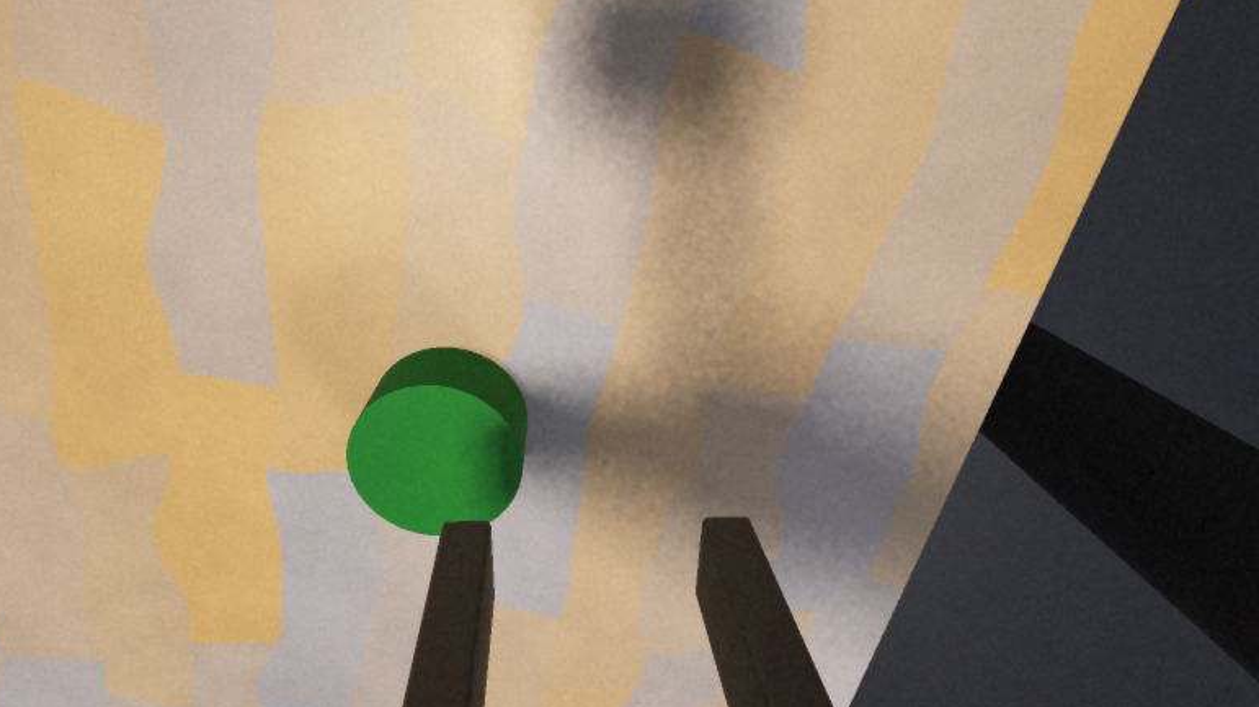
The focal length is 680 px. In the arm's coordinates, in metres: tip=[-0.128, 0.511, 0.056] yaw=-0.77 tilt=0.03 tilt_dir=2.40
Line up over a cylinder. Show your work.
Cylinder: pixel (440, 441)
Where the gripper would land: (587, 403)
Offset right in the image ≈ -0.042 m
Offset up in the image ≈ 0.002 m
Image right, in the arm's axes = (cos(yaw), sin(yaw)) = (cos(-0.77), sin(-0.77)) = (0.718, -0.696)
Image up, in the arm's axes = (-sin(yaw), cos(yaw)) = (0.696, 0.718)
Move = offset right · image right + offset up · image up = -0.042 · (0.718, -0.696) + 0.002 · (0.696, 0.718) = (-0.029, 0.031) m
New position = tip + move = (-0.128, 0.511) + (-0.029, 0.031) = (-0.157, 0.542) m
Length of the move = √((-0.029)² + 0.031²) = 0.042 m
Already lined up (within 0.02 m)? 0.042 ≥ 0.02, so no
